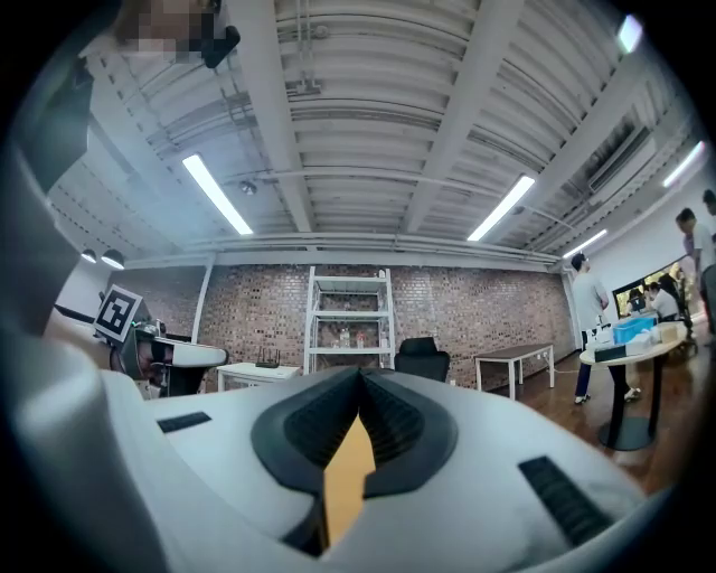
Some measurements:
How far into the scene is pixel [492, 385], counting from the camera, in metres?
2.156m or so.

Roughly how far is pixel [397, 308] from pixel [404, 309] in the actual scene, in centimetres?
About 10.9cm.

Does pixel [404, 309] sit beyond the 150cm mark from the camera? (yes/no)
Yes.

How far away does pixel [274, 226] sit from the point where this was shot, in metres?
Somewhere near 2.702m.

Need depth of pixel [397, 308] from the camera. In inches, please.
Roughly 101.4in.

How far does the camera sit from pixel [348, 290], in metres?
Close to 2.480m.

